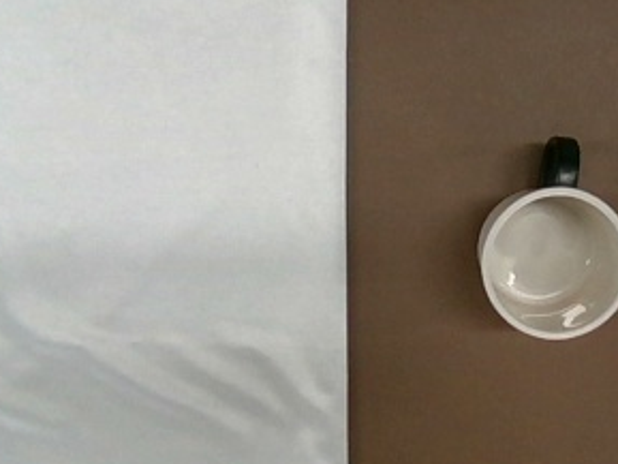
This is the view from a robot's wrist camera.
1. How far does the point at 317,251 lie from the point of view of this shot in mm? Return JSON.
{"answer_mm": 602}
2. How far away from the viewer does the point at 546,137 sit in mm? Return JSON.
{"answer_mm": 576}
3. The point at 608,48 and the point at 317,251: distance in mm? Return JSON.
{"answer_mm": 252}
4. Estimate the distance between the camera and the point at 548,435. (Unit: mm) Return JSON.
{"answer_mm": 596}
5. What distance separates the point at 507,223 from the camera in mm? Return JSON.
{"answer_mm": 580}
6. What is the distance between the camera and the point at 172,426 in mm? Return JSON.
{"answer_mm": 629}
